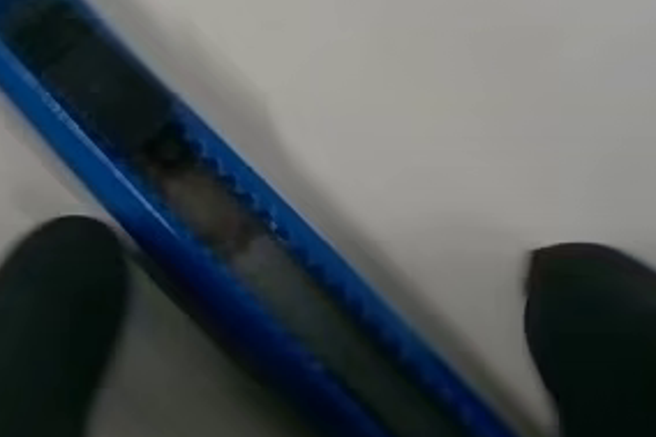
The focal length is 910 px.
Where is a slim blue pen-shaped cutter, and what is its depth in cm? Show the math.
Pixel: (250, 267)
Edges: (182, 295), (278, 199)
Span in pixels = √((278 − 182)² + (295 − 199)²) = 136 px
Real span ≈ 1.5 cm
Depth = focal length × real span ÷ span in pixels = 910 × 1.5 ÷ 136 = 10.0 cm
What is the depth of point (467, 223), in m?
0.106
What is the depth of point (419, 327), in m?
0.101
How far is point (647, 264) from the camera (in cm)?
9.7
